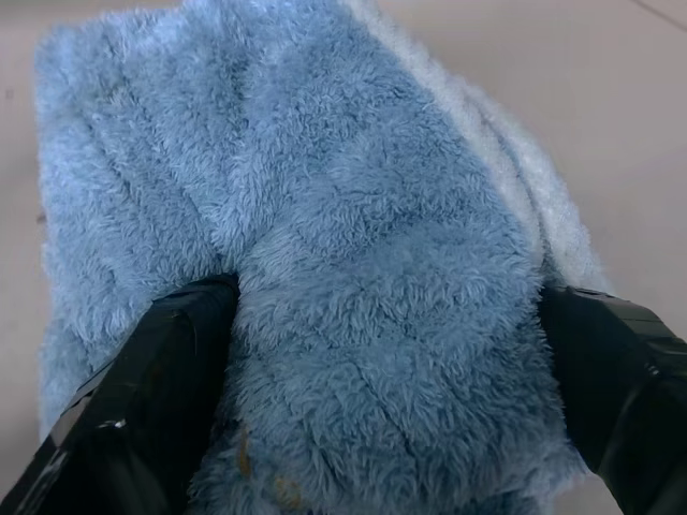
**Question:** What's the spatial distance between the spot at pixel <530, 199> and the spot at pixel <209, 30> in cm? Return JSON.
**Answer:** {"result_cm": 8.6}

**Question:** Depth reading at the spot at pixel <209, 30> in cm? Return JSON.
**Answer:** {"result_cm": 10.3}

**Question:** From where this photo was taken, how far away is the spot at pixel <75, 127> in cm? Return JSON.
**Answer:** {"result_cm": 9.6}

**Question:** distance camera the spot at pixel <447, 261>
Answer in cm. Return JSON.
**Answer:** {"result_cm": 7.9}

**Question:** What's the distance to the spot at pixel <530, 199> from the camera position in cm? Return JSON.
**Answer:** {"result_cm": 9.0}

